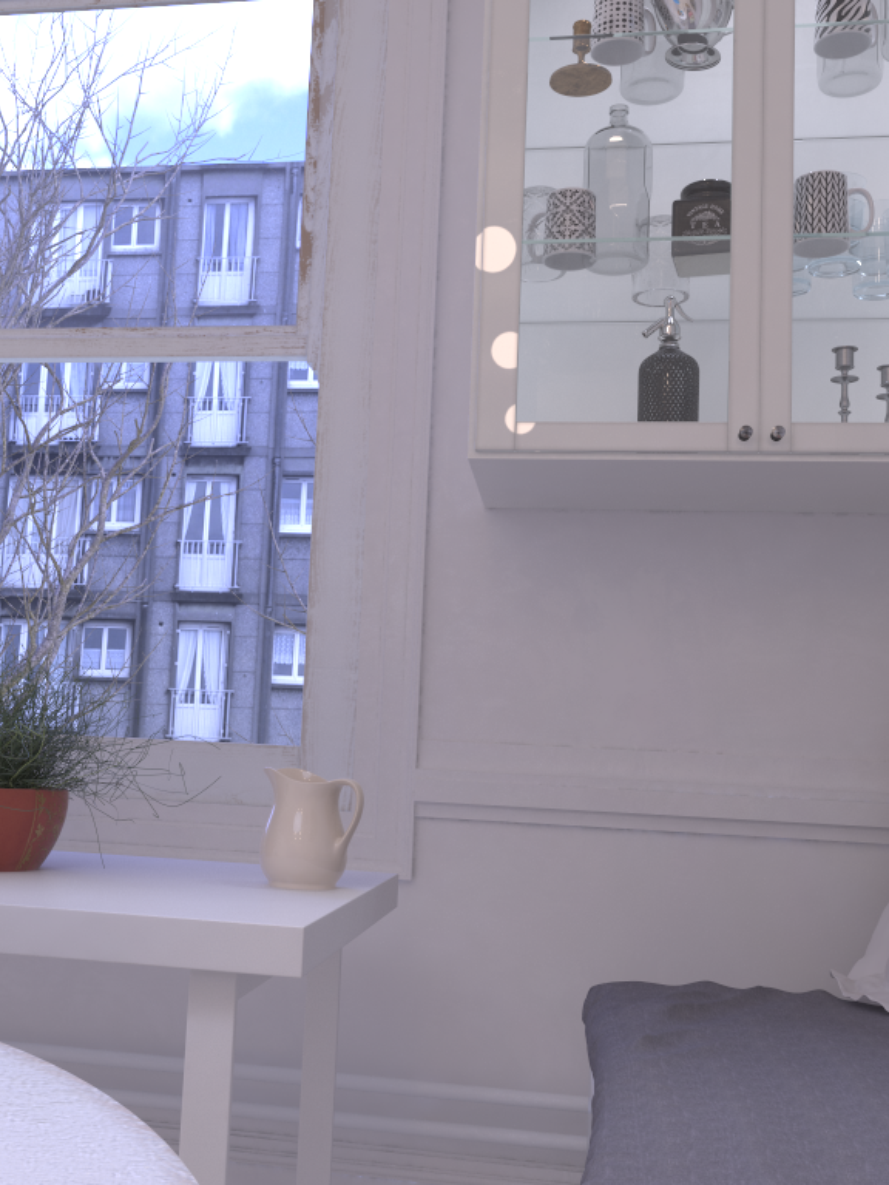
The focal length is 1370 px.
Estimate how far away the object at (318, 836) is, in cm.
179.0
